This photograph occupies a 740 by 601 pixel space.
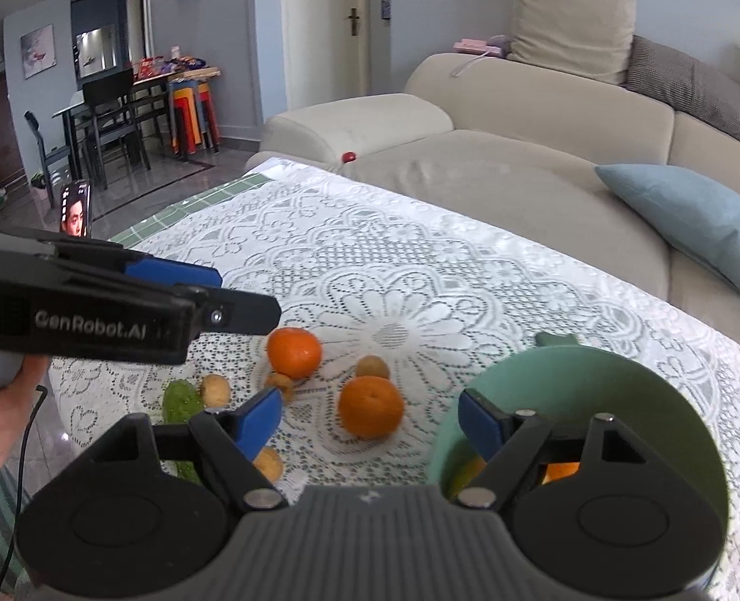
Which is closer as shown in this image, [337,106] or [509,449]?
[509,449]

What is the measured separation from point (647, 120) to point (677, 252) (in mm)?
593

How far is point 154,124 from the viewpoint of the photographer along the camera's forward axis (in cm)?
304.5

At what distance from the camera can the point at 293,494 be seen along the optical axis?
0.220 m

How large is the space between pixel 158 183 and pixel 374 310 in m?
2.435

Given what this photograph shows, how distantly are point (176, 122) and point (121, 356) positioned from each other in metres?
2.895

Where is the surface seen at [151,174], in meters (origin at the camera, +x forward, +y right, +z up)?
(2.322, -1.682, 0.983)

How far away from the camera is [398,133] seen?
3.161 feet

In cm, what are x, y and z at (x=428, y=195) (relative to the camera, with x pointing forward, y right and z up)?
(62.2, 10.2, 18.6)

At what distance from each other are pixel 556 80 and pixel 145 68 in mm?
3277

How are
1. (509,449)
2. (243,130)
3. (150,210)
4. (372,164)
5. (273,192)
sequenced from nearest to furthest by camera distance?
(509,449) → (273,192) → (372,164) → (150,210) → (243,130)

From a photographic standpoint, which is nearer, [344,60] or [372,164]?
[372,164]

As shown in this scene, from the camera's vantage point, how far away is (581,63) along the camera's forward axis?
0.855m

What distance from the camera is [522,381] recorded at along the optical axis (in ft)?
0.702

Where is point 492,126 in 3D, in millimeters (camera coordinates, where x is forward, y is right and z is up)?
(1083, 413, 588)

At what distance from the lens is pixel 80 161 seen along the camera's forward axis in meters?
2.108

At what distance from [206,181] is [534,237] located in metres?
2.071

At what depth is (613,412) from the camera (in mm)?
206

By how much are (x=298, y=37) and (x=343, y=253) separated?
2.438 metres

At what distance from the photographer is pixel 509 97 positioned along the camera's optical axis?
3.340 ft

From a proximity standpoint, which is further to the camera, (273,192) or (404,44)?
(404,44)

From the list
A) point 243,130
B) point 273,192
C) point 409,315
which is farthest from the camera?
point 243,130

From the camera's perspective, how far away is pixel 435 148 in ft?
2.703
